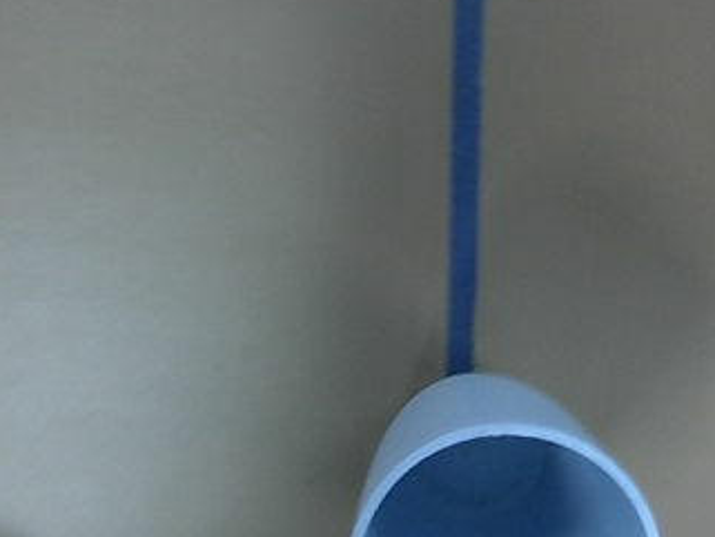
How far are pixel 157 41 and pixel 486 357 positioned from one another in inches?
6.33

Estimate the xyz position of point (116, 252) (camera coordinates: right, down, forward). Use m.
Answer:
(-0.086, -0.006, 0.374)

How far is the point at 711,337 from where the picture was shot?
0.366m

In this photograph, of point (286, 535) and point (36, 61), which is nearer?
point (36, 61)

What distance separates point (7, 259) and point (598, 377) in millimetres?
217

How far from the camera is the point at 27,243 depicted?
37.5 centimetres

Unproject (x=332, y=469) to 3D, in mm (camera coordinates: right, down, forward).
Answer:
(-9, 74, 383)

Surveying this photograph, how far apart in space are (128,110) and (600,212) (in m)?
0.169

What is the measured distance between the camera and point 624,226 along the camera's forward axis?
1.184 feet

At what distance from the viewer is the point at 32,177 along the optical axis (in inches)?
14.57

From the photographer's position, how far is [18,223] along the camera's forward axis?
0.374m

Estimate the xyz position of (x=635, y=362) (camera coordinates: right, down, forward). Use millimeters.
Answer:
(101, 34, 369)

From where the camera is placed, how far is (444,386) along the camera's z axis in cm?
36.1

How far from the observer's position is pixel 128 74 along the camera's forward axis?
362mm

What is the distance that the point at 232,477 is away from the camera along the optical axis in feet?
1.265

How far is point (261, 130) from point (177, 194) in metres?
0.038

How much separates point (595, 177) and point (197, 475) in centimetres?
18.2

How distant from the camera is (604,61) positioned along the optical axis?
351 mm

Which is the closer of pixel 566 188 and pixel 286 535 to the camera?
pixel 566 188

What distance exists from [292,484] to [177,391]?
55mm
